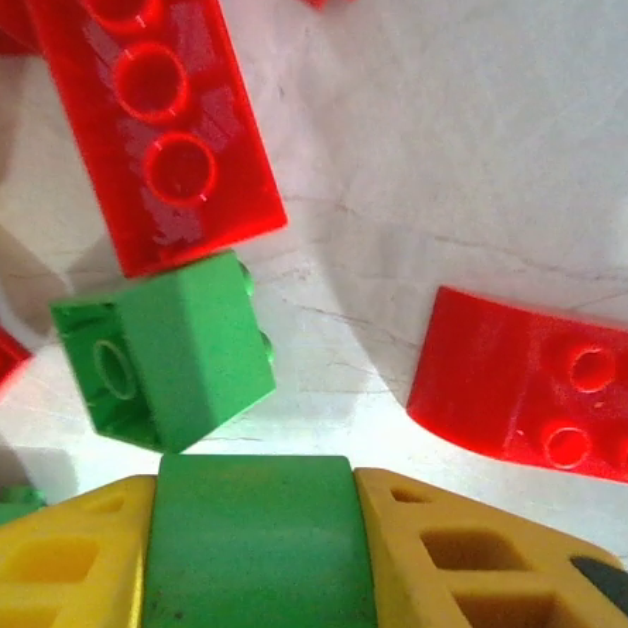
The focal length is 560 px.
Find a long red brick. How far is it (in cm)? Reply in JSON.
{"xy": [157, 95], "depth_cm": 9.9}
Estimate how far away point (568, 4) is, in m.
0.114
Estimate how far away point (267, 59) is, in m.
0.117
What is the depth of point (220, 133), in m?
0.099
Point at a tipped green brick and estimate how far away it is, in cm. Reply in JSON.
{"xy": [177, 363], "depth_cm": 10.3}
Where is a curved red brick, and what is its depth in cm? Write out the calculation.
Pixel: (551, 398)
Opposite edges: (534, 466), (568, 318)
Span in the image = √((568 - 534)² + (466 - 318)²) = 152 px
Physical span ≈ 3.1 cm
Distance from the camera = focal length × physical span / span in the image = 560 × 3.1 / 152 = 11.4 cm
